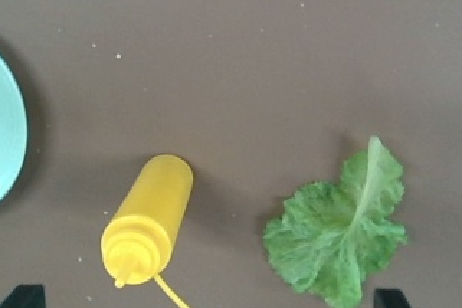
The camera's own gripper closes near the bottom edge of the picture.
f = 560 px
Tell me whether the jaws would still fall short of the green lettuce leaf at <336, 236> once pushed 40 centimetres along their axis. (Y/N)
N
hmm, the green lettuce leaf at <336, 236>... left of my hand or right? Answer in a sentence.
For alignment with the green lettuce leaf at <336, 236>, the direction of travel is right.
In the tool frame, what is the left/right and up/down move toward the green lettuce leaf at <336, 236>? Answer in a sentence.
It's 8.8 centimetres right and 9.8 centimetres down in the gripper's frame.
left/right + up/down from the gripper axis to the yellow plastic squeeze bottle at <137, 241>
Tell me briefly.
Move 6.0 centimetres left and 5.3 centimetres down.
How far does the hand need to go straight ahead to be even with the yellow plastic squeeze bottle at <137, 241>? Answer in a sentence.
Along the tool axis, the yellow plastic squeeze bottle at <137, 241> sits beyond the tool tip by 18.8 centimetres.
